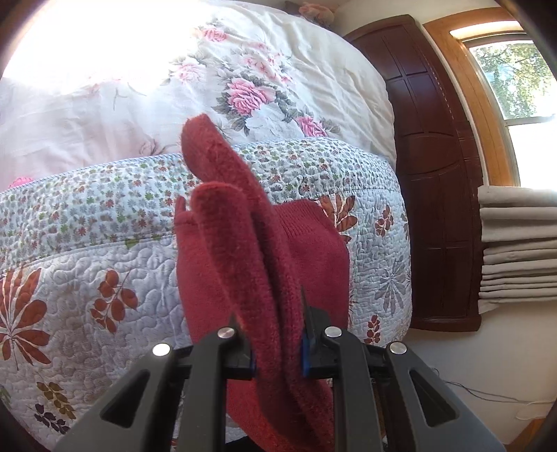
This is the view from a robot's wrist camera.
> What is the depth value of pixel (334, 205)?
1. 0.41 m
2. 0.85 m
1.
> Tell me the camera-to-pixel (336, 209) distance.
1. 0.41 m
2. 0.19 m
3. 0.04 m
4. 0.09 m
1.
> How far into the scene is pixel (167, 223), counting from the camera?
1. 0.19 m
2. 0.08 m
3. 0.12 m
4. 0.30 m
4.
